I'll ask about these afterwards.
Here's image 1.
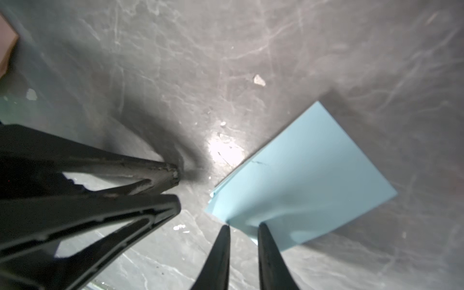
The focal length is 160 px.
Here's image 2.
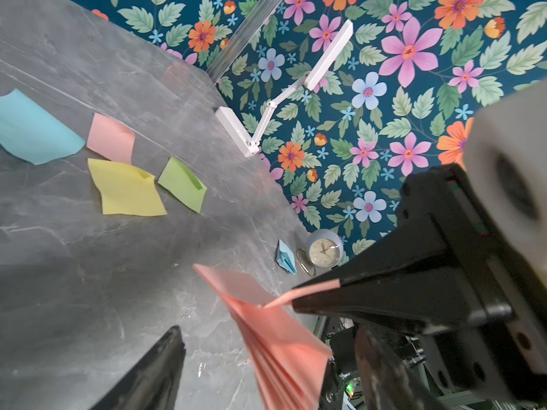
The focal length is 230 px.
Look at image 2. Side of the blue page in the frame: left.
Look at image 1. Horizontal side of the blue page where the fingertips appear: left
